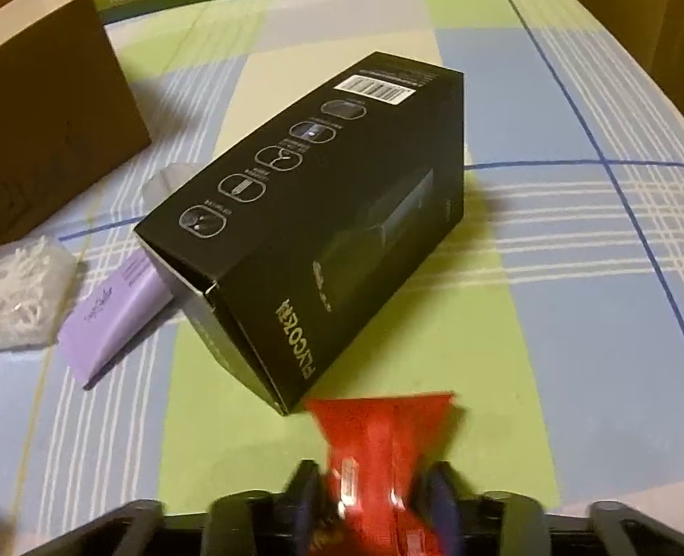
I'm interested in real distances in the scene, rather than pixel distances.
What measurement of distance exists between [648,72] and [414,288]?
2.356ft

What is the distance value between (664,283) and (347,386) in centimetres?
14.7

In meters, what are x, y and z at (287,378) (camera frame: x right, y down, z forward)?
(-0.019, 0.034, 0.170)

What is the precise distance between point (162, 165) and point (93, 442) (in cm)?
17.3

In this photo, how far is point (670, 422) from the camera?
15.6cm

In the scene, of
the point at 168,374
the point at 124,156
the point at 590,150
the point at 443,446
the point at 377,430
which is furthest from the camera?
the point at 124,156

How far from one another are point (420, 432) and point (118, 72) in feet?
0.857

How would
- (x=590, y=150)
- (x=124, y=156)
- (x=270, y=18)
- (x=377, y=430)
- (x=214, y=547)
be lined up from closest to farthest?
1. (x=214, y=547)
2. (x=377, y=430)
3. (x=590, y=150)
4. (x=124, y=156)
5. (x=270, y=18)

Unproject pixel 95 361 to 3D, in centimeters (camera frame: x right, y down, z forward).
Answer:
(-11.0, 3.4, 20.5)

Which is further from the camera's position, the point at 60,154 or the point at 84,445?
the point at 60,154

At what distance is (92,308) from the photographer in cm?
21.8

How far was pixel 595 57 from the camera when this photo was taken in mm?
316

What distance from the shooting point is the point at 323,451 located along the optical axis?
171 millimetres

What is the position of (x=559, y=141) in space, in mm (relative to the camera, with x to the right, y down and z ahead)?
(119, -80, 258)

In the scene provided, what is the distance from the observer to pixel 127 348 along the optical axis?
0.214 metres

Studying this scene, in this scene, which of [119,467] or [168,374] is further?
[168,374]

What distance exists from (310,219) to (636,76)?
11.62 inches

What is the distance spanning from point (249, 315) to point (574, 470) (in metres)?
0.120

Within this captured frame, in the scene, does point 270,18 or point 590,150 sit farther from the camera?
point 270,18

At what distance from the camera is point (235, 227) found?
0.139 metres

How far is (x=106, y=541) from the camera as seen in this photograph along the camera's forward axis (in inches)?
2.91

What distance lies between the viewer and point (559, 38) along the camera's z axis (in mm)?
336

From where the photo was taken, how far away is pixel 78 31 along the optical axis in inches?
9.03
